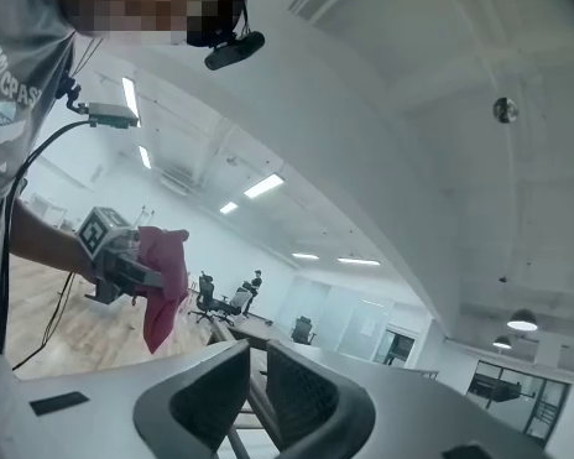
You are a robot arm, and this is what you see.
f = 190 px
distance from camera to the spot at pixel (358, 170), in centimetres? 150.7 cm
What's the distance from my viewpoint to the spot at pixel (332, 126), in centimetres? 136.7 cm
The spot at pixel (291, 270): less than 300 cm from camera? no
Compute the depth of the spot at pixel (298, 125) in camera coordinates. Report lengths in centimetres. 120.5 cm
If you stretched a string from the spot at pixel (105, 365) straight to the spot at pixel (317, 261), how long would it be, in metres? 6.849 m
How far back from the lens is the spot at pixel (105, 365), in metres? 0.926 m
